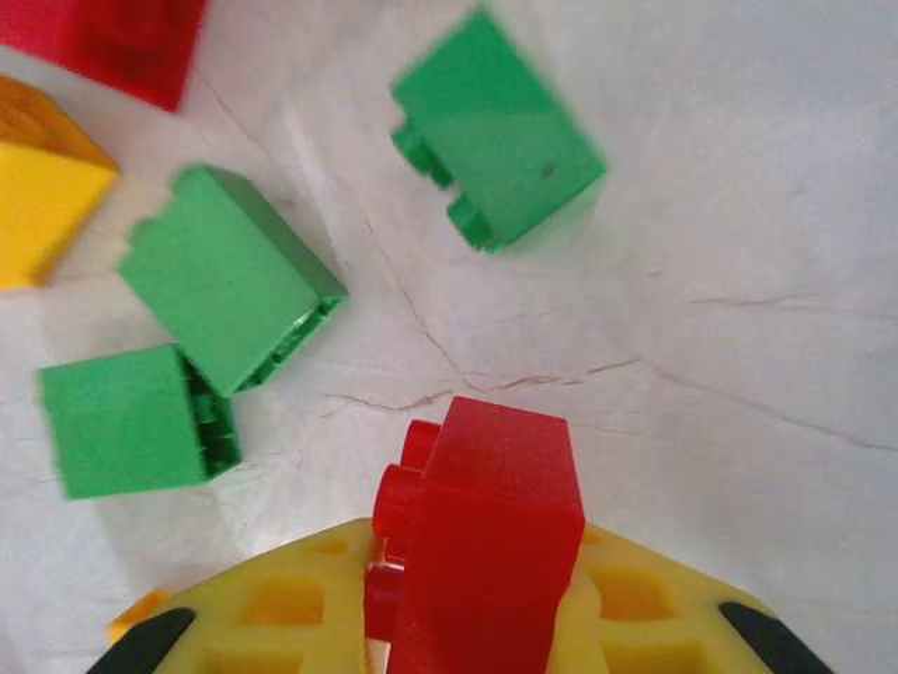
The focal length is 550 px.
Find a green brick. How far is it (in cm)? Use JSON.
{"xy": [487, 129], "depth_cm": 8.3}
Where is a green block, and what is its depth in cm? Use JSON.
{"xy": [219, 267], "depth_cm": 11.2}
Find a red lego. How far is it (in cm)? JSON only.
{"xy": [479, 511], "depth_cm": 6.3}
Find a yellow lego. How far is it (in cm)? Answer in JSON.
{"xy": [58, 174], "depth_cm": 11.8}
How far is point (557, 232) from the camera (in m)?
0.112
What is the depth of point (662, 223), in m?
0.108
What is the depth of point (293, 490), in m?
0.131
